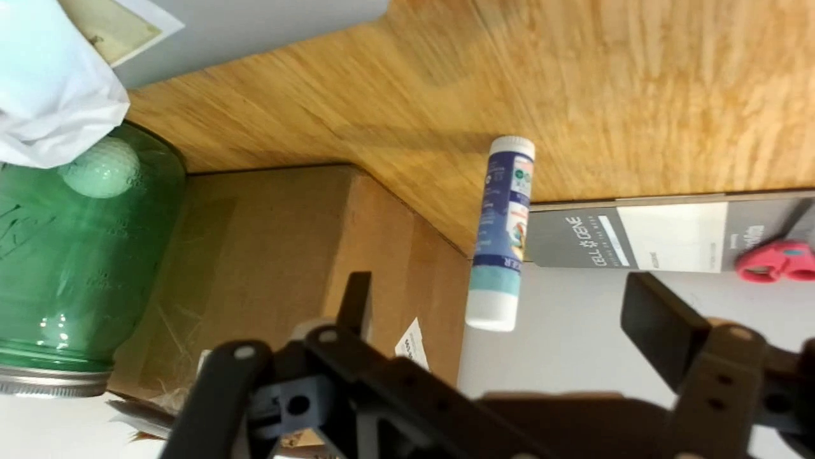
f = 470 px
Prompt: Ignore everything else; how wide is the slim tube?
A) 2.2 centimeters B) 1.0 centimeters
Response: A

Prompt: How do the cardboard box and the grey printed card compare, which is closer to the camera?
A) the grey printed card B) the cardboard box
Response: B

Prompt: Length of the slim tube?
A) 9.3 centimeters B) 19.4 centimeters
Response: A

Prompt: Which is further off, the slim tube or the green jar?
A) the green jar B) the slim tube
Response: A

